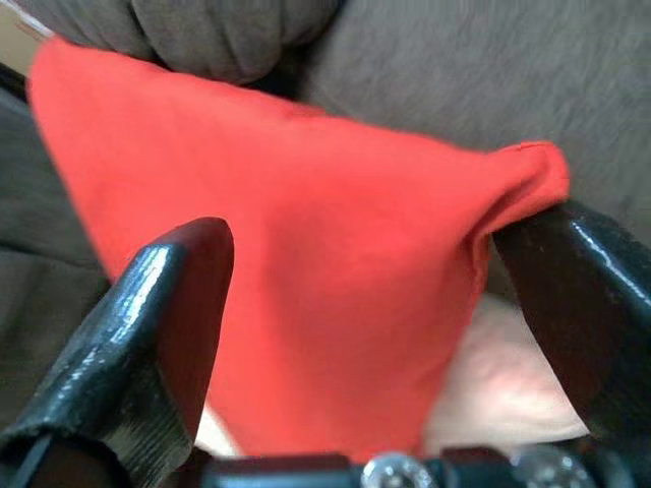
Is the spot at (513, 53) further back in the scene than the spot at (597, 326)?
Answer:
Yes
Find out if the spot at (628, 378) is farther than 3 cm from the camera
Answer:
Yes
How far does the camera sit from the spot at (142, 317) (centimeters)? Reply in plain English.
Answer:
It's about 6.0 cm away.
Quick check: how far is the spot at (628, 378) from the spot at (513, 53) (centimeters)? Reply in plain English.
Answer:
Just about 10.6 cm.
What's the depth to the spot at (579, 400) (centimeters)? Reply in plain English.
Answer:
7.2 cm from the camera.
